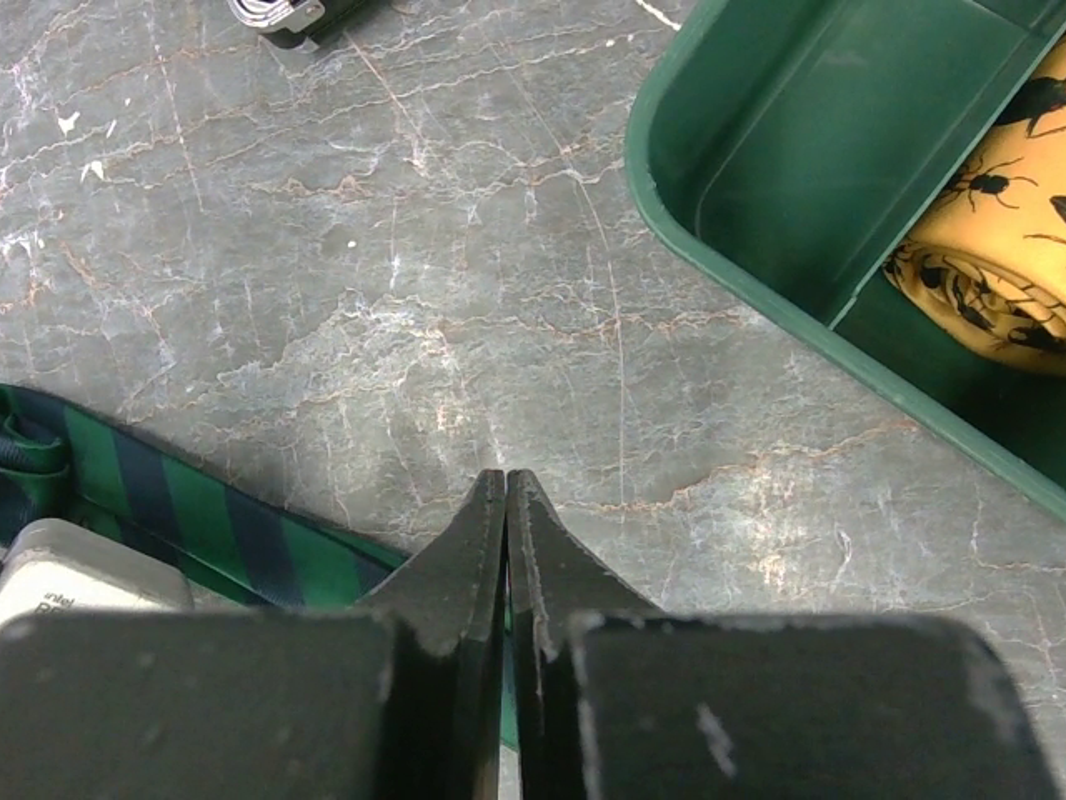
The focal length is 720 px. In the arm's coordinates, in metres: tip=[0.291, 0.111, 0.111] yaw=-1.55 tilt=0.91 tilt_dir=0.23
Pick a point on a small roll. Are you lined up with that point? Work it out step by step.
Small roll: pixel (1065, 242)
Where the gripper would land if lowered vertically: (585, 450)
Gap right in the image: about 0.109 m
Gap up in the image: about 0.049 m
Image right, in the arm's axes = (cos(yaw), sin(yaw)) = (cos(-1.55), sin(-1.55)) = (0.021, -1.000)
Image up, in the arm's axes = (-sin(yaw), cos(yaw)) = (1.000, 0.021)
Move = gap right * image right + gap up * image up = 0.109 * (0.021, -1.000) + 0.049 * (1.000, 0.021) = (0.051, -0.108) m
Target = tip + move = (0.291, 0.111) + (0.051, -0.108) = (0.342, 0.003) m
Distance to move = sqrt(0.051^2 + (-0.108)^2) = 0.119 m
Lined up (within 0.02 m)? 0.119 >= 0.02, so no
